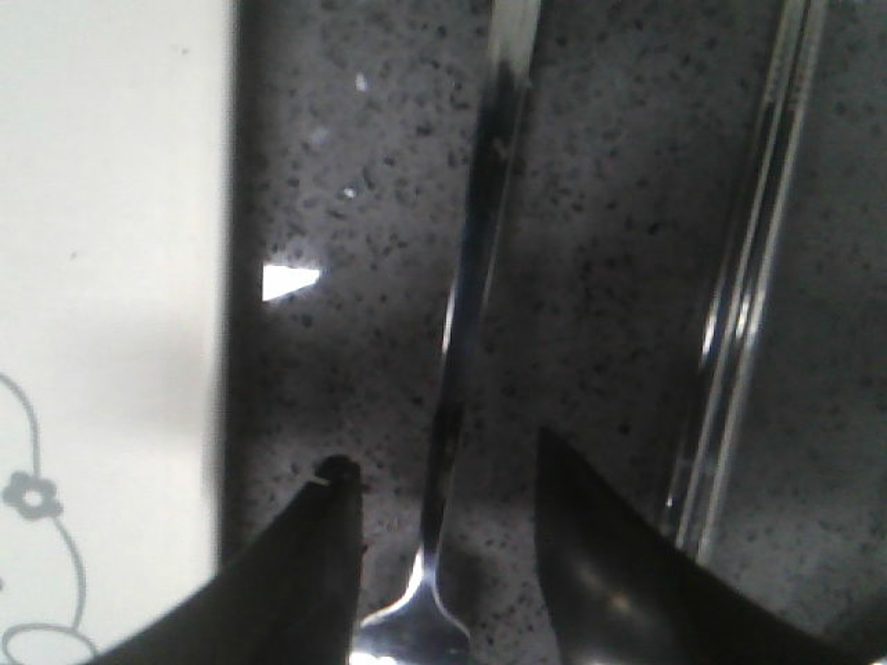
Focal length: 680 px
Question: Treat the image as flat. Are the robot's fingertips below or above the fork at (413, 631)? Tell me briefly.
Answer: The robot's fingertips appear above the fork at (413, 631) in the image.

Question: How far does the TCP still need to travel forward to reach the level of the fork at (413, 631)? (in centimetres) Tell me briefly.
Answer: 1.9 cm.

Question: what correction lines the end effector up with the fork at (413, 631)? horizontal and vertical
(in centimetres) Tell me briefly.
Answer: Move 0.9 cm left and 4.7 cm down to align with the fork at (413, 631).

